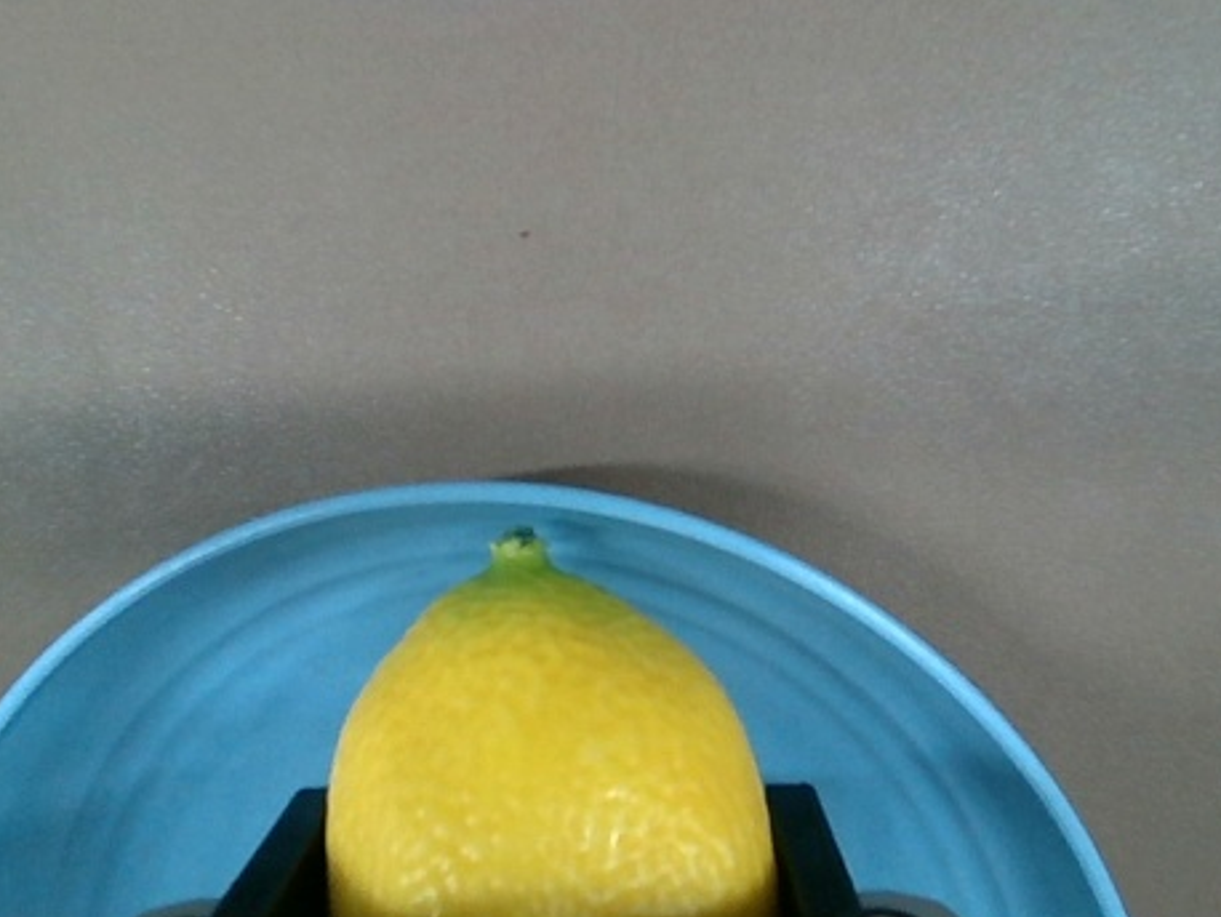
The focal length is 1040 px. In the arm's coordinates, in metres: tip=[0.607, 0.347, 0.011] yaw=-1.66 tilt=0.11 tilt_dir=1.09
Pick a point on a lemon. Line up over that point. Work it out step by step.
Lemon: at (547, 833)
Where the gripper would land: (557, 822)
Error right in the image ≈ 0.007 m
Error up in the image ≈ 0.019 m
Image right, in the arm's axes = (cos(yaw), sin(yaw)) = (cos(-1.66), sin(-1.66)) = (-0.089, -0.996)
Image up, in the arm's axes = (-sin(yaw), cos(yaw)) = (0.996, -0.089)
Move = error right × image right + error up × image up = 0.007 × (-0.089, -0.996) + 0.019 × (0.996, -0.089) = (0.018, -0.009) m
New position = tip + move = (0.607, 0.347) + (0.018, -0.009) = (0.625, 0.338) m
Distance to move = √(0.018² + (-0.009)²) = 0.02012 m
Lined up before moving (within 0.02 m)? 0.02012 ≥ 0.02, so no
